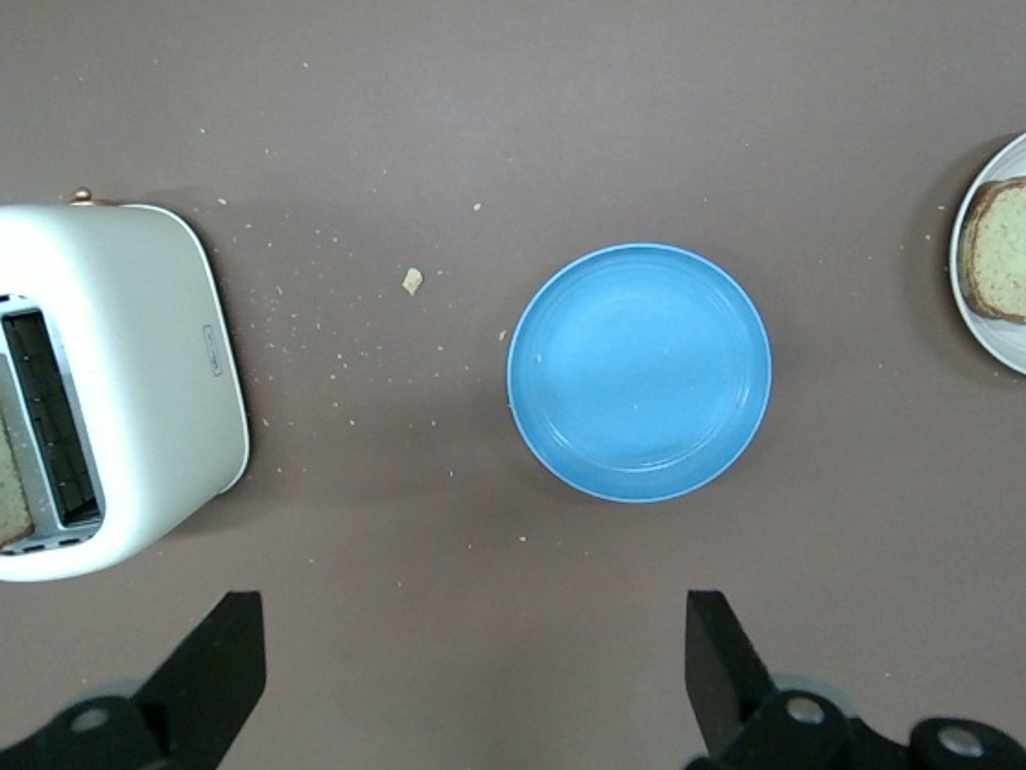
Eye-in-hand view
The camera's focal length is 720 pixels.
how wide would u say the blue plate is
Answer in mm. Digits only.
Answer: 198
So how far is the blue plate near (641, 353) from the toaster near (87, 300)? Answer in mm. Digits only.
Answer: 371
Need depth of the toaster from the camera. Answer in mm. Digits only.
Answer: 400
